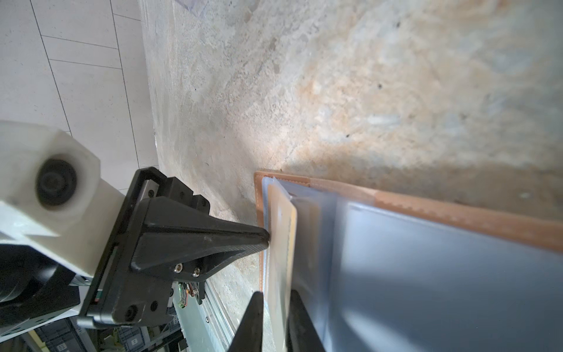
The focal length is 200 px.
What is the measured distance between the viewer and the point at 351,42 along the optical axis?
8.2 cm

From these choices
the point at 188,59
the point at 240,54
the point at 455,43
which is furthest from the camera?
the point at 188,59

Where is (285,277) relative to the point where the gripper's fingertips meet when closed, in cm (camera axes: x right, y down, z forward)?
(0.8, -1.0, 0.4)

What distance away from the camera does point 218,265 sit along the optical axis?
0.493 feet

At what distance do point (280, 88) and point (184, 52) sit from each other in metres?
0.190

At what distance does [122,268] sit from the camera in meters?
0.116

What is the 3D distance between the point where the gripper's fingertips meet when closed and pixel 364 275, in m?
0.045

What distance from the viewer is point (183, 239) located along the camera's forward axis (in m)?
0.122

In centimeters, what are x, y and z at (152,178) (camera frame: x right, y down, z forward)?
(-9.6, -0.8, 16.0)

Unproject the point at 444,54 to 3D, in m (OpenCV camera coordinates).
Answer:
(0.053, -0.039, 0.061)

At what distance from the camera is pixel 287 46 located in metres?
0.110

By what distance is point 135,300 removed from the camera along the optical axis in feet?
0.386

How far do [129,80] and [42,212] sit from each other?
21.84 inches

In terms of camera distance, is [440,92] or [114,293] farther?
[114,293]

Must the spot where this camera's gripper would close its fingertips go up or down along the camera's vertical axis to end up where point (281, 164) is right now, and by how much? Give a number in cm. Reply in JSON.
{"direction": "up", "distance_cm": 6.6}

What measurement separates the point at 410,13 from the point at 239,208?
6.47 inches

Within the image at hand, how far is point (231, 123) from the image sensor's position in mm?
176

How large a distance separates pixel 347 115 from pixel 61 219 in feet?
0.422

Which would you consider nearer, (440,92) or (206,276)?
(440,92)

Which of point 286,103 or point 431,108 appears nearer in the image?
point 431,108

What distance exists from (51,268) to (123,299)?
88mm

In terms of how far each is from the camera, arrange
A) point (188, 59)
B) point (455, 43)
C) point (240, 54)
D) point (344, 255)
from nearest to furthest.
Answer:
point (455, 43) → point (344, 255) → point (240, 54) → point (188, 59)

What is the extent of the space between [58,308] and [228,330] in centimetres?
19.1

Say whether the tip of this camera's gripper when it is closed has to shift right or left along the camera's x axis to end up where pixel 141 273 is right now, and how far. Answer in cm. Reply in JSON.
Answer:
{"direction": "left", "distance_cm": 7.8}

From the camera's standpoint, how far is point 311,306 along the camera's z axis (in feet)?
0.336

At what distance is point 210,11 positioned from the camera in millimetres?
172

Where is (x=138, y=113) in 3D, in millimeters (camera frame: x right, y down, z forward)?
(-354, -190, 525)
